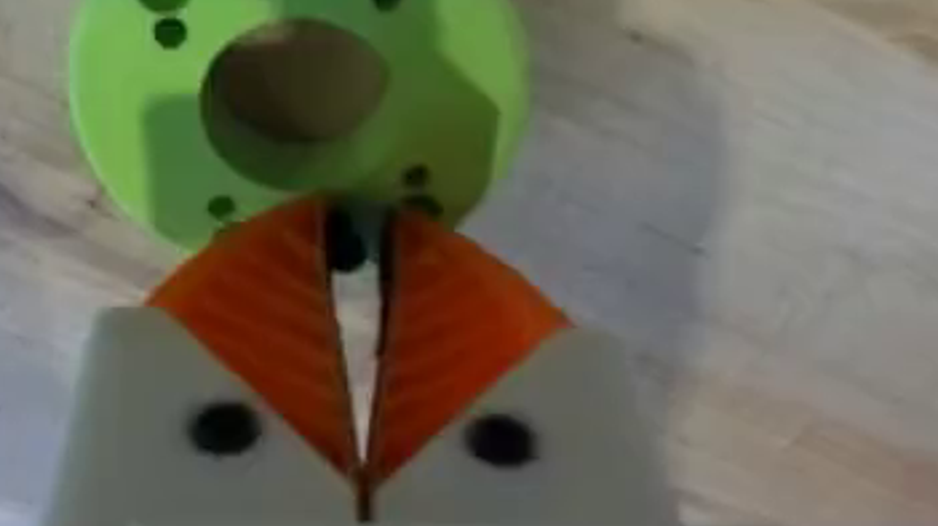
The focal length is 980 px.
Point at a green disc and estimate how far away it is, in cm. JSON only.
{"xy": [300, 52], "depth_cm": 20.0}
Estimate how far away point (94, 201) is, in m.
0.223
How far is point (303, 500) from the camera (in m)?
0.126
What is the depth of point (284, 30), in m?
0.198
